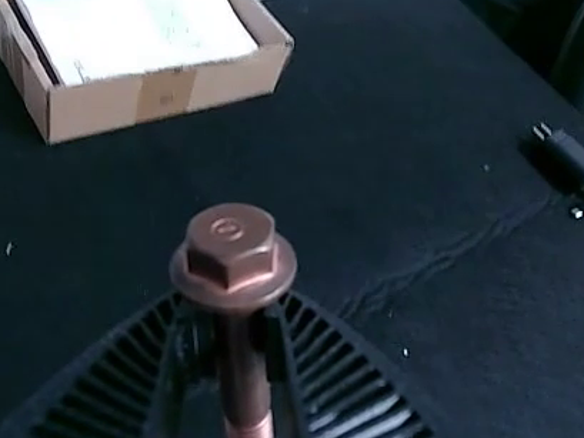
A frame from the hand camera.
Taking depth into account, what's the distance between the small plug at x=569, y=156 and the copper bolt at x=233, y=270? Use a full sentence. Taking depth into account, the small plug at x=569, y=156 and the copper bolt at x=233, y=270 are 48.4cm apart.
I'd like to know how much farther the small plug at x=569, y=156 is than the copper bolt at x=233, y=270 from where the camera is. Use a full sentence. Along the optical axis, the small plug at x=569, y=156 is offset behind the copper bolt at x=233, y=270 by 41.5cm.
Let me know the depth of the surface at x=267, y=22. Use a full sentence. The surface at x=267, y=22 has a depth from the camera of 48.4cm.
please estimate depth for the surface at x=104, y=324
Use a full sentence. Looking through the camera, the surface at x=104, y=324 is about 35.7cm away.
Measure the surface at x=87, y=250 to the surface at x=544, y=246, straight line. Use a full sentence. The surface at x=87, y=250 and the surface at x=544, y=246 sit about 33.1cm from each other.
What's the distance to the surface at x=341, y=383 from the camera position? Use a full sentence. Measured from the camera, the surface at x=341, y=383 is 9.8cm away.
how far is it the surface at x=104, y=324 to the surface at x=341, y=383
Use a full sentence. Going straight from the surface at x=104, y=324 to the surface at x=341, y=383 covers 28.4cm.
